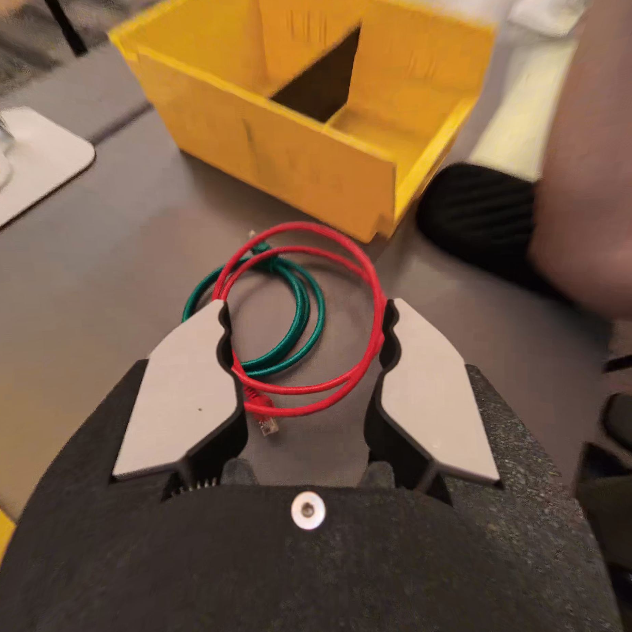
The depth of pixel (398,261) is 27.8 cm.
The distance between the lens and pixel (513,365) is 23.9 cm.
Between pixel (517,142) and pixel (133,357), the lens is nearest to pixel (133,357).
